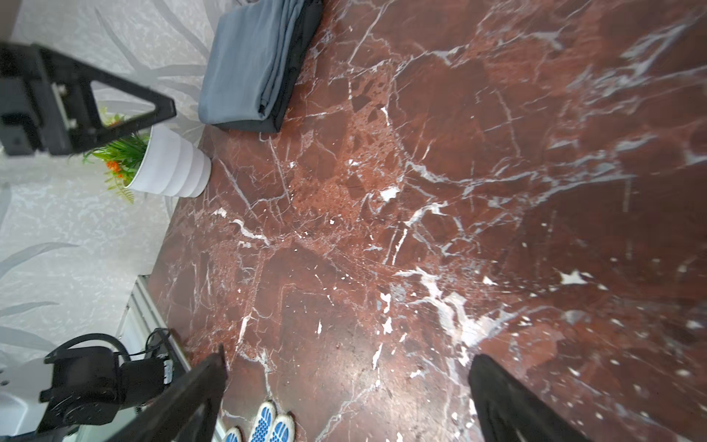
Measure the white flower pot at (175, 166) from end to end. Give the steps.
Actual size ≈ 10.7 cm
Opposite edges: (162, 194), (186, 140)
Apparent size = sqrt((186 - 162)^2 + (194 - 140)^2) = 59 px
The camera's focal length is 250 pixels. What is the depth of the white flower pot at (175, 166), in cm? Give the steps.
Depth = focal length * actual size / apparent size = 250 * 10.7 / 59 = 45.3 cm
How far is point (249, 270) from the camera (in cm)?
37.4
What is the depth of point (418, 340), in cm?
21.4
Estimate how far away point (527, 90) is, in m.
0.21
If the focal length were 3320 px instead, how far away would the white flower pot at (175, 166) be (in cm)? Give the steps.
Depth = focal length * actual size / apparent size = 3320 * 10.7 / 59 = 602.1 cm
